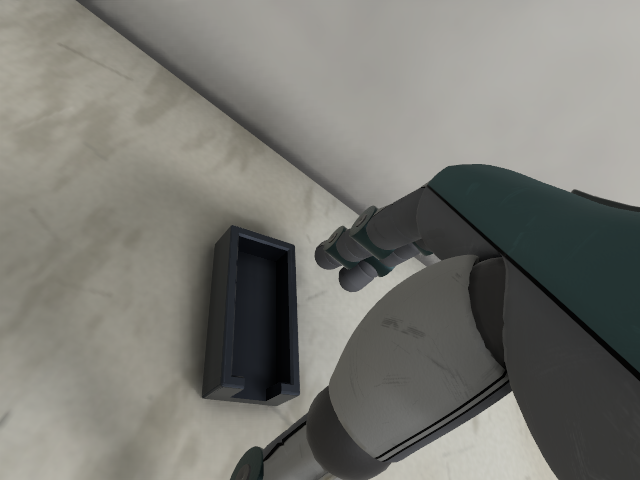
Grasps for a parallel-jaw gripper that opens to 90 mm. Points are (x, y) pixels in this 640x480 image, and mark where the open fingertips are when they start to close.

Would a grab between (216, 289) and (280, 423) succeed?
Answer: No

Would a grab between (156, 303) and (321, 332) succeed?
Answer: Yes

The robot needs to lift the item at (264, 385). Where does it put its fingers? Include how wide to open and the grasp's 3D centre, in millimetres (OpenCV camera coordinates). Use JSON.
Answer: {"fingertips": [[186, 305], [300, 328]], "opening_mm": 59, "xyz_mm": [-34, 36, 206]}

